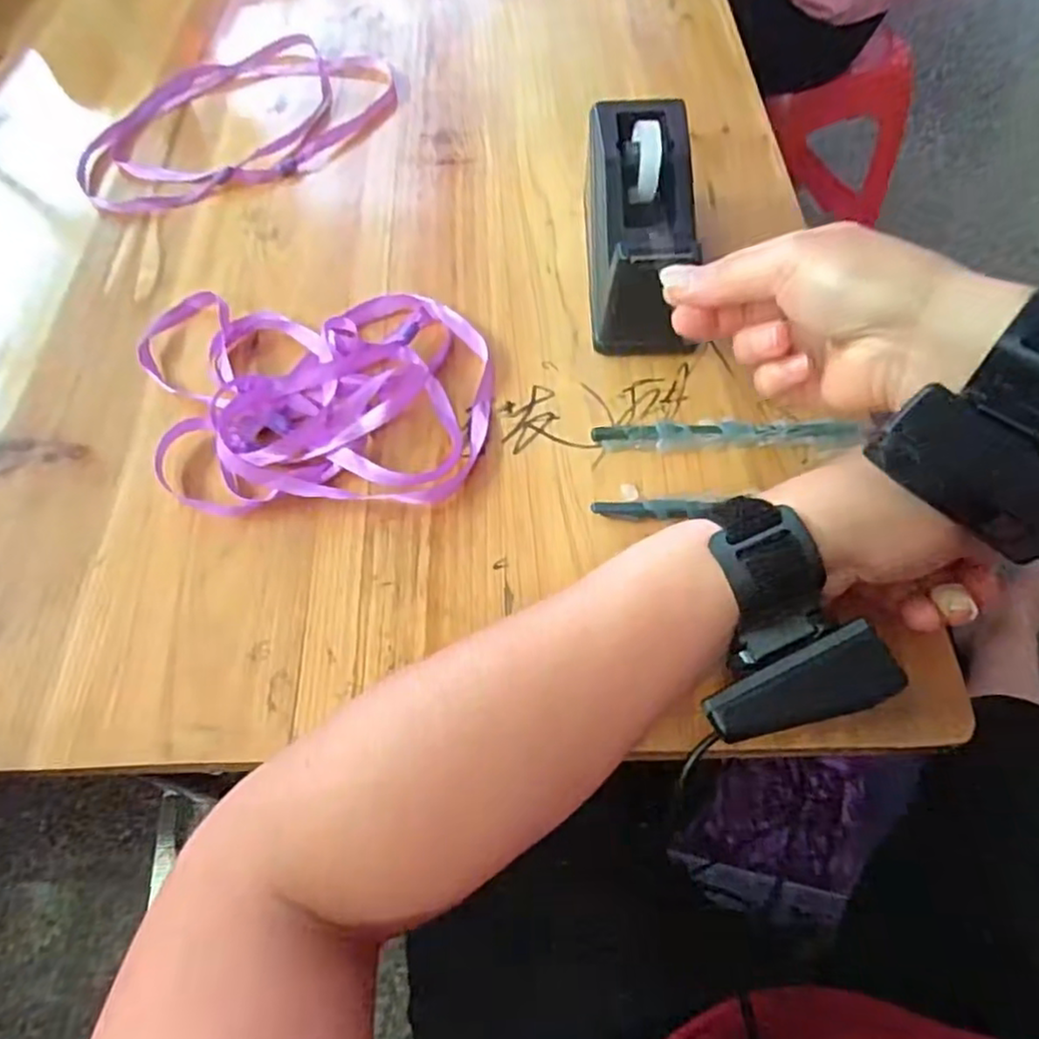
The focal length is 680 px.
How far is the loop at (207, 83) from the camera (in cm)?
53.9
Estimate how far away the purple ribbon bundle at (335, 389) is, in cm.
38.2
